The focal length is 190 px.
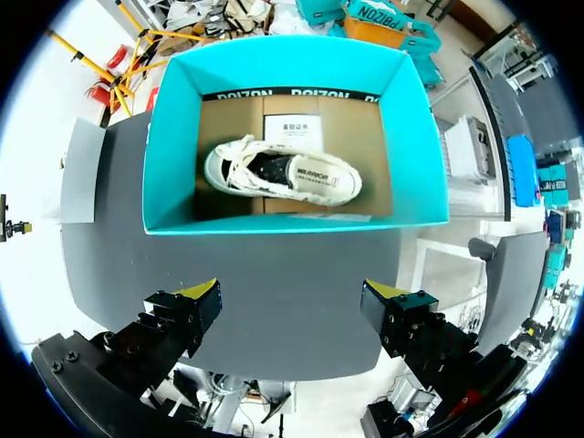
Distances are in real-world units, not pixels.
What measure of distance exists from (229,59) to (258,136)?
162 millimetres

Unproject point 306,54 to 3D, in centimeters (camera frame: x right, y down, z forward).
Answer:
(2.1, -26.4, 23.0)

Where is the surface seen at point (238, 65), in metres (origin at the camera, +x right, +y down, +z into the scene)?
(-0.093, -0.260, 0.245)

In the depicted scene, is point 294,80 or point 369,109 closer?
point 294,80

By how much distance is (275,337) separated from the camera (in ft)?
1.16

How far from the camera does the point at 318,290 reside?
351 millimetres

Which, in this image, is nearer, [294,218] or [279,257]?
[294,218]

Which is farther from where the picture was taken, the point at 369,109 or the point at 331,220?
the point at 369,109

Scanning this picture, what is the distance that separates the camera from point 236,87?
30.3cm

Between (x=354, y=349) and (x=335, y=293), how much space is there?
0.17 meters

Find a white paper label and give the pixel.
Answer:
(292,129)

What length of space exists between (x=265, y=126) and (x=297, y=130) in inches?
2.39

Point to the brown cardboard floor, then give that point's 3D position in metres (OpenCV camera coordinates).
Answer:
(246,123), at (-0.091, -0.184, 0.342)

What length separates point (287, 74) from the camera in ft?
0.91

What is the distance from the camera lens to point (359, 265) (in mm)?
352

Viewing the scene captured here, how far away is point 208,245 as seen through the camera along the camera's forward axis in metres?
0.35

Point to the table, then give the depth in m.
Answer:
(292,273), 0.350 m

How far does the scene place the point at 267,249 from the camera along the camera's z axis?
349mm

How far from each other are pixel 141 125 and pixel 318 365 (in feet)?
2.44

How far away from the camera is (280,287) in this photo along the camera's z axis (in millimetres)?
350
